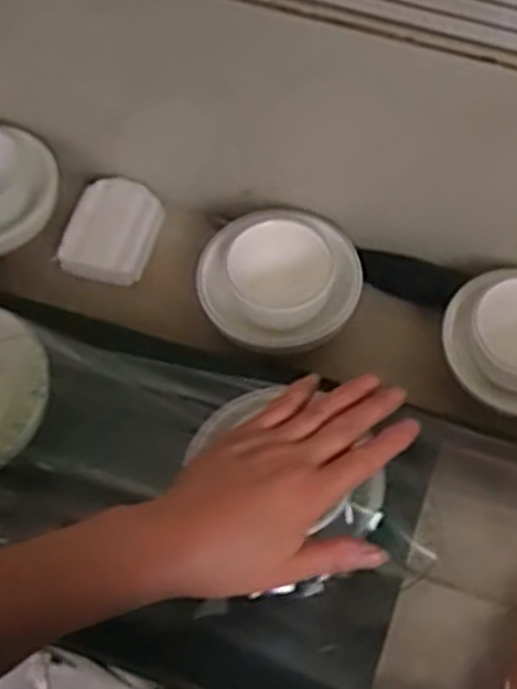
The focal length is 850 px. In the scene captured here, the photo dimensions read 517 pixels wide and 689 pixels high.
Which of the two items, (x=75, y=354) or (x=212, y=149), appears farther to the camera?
(x=212, y=149)

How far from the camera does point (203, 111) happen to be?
0.623 meters

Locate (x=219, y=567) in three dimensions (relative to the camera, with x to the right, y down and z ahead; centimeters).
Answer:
(-1.8, 11.2, 43.2)

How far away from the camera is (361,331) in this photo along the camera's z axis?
625 mm

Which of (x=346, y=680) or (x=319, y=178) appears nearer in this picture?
(x=346, y=680)

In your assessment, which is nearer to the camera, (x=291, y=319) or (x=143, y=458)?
(x=143, y=458)

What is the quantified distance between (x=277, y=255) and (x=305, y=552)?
0.823 ft

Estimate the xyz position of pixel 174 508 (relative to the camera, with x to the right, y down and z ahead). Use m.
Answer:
(-0.041, 0.082, 0.433)

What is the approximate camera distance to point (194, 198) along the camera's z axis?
0.709 metres

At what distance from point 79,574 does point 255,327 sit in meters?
0.225

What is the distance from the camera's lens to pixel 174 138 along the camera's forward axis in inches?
26.18

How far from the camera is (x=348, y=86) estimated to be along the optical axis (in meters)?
0.536

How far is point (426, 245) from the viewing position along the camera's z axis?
66.7 cm

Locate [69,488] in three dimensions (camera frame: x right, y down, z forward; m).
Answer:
(-0.113, 0.088, 0.535)

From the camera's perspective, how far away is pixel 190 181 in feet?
2.305

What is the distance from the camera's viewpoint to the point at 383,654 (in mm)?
480

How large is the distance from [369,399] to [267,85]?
22.6 cm

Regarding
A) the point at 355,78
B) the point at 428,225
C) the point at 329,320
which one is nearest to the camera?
the point at 355,78

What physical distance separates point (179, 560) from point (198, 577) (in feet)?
0.044

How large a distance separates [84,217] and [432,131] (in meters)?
0.279

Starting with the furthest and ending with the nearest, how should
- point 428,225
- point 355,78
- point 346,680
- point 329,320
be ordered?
point 428,225 > point 329,320 > point 355,78 > point 346,680

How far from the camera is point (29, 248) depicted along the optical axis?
64.4cm

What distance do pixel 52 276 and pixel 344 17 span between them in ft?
0.975
